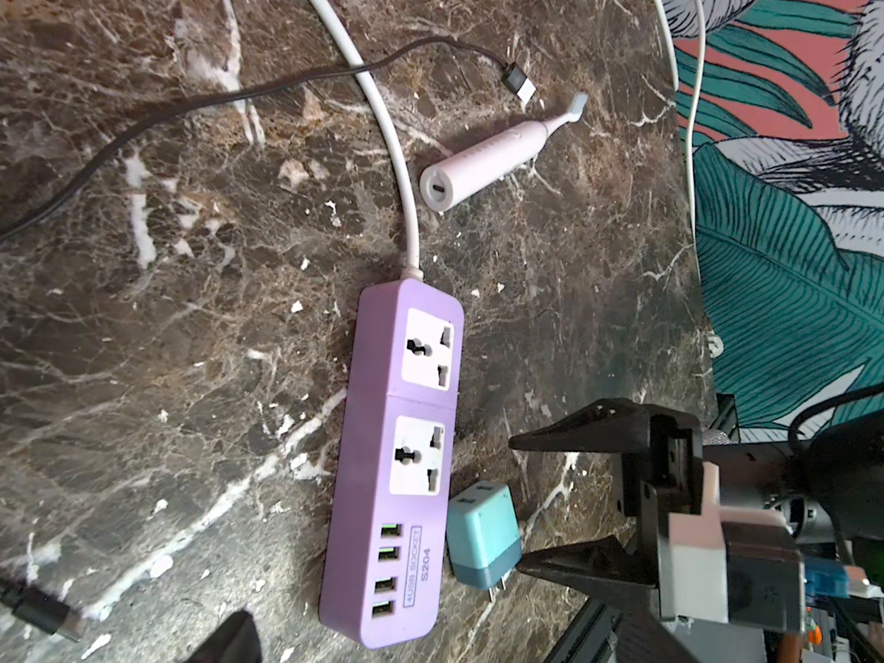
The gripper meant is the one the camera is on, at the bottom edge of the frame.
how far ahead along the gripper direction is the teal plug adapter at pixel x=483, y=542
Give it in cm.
12.8 cm

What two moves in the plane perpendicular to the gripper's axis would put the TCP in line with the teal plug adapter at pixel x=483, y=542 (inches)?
1.0 in to the right and 4.3 in down

